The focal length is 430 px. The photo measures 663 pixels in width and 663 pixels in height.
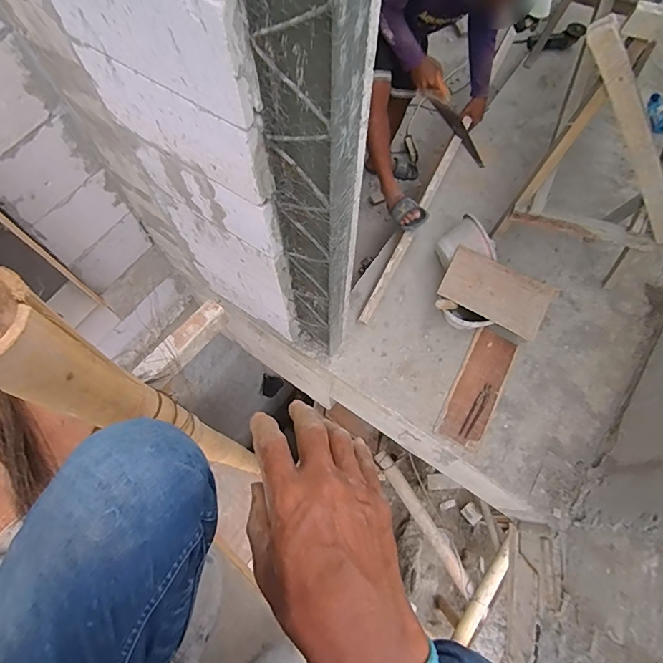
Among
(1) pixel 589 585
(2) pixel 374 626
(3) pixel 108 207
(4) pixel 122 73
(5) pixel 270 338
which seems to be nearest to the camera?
(2) pixel 374 626

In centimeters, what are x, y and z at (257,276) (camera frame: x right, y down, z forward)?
(-21.8, -16.1, 127.3)

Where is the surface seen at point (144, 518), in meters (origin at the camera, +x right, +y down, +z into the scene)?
(-0.127, 0.127, 0.295)

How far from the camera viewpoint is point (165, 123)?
859 mm

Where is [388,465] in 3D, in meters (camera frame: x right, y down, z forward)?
(0.326, 0.764, 2.479)

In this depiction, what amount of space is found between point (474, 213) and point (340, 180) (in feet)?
4.078

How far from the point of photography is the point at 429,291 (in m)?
1.697

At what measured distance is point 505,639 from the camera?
5.150 ft

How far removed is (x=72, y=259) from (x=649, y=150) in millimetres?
1648

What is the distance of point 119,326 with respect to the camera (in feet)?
5.540

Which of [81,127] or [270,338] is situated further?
[270,338]

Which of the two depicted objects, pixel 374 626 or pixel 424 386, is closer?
pixel 374 626

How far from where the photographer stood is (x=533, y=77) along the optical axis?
2.025 metres

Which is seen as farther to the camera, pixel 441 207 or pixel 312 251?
pixel 441 207

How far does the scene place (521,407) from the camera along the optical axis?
5.001 ft

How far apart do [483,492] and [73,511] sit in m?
1.581

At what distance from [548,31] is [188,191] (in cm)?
185.8

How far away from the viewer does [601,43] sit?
0.947 m

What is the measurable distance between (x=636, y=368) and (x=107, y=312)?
1.898 metres

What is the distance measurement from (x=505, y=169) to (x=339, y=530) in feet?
6.544

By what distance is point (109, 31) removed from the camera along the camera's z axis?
28.69 inches

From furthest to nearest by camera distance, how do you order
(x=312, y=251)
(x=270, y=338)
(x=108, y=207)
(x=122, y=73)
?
(x=270, y=338)
(x=108, y=207)
(x=312, y=251)
(x=122, y=73)

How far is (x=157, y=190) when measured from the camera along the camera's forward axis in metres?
1.185
